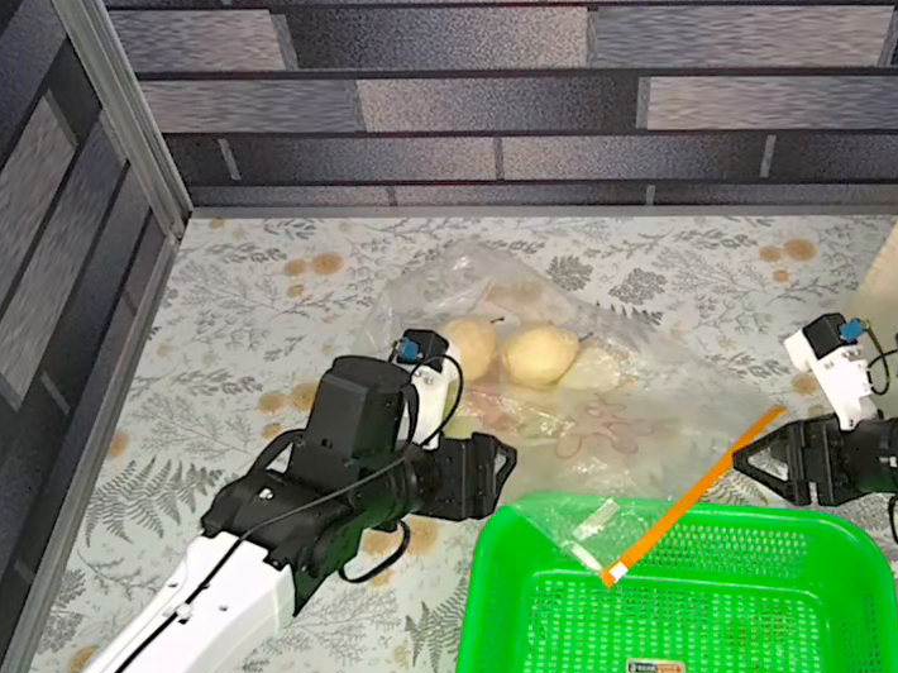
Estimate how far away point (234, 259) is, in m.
1.185
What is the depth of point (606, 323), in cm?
111.9
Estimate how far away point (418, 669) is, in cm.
86.2
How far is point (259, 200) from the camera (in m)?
1.266
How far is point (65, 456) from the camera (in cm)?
101.7
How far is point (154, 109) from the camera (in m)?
1.140
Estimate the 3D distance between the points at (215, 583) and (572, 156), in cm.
79.7
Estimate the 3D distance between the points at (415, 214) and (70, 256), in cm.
41.8
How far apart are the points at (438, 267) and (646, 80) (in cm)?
34.7
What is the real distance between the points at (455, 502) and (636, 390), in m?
0.371
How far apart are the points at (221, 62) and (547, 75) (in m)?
0.388
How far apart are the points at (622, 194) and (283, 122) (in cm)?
45.4
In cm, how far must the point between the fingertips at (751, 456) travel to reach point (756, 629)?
19.5
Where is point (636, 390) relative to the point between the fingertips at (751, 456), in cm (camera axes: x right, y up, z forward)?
-8.3, 3.3, 24.2
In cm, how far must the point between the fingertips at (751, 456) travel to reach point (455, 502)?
26.4
